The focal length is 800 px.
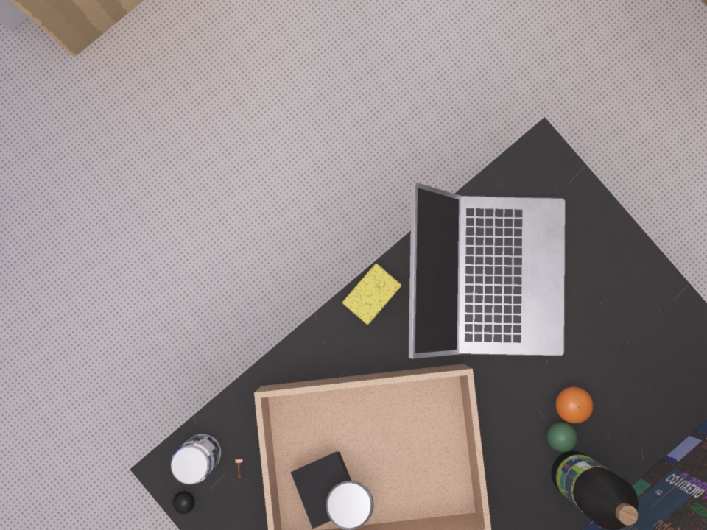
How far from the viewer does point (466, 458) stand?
5.117 ft

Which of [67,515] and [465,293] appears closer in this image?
[465,293]

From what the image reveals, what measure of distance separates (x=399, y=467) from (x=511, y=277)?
17.01 inches

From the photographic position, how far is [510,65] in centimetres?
226.5

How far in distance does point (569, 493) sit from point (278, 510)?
0.544m

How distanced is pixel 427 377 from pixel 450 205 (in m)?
0.333

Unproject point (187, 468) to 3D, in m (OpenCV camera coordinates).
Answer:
(-0.299, 0.366, 1.434)

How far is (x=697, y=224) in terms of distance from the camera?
2.243 meters

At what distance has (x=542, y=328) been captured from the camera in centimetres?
156.4

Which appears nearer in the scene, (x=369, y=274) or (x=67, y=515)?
(x=369, y=274)

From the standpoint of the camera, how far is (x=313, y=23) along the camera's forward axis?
2271mm

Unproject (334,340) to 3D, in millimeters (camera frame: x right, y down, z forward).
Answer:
(-37, 149, 1574)

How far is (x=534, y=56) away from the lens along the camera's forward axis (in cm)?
226.7

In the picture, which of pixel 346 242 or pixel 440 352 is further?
pixel 346 242

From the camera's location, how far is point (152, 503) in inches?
86.73

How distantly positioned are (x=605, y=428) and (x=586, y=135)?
990mm

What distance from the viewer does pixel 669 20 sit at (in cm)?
227.3
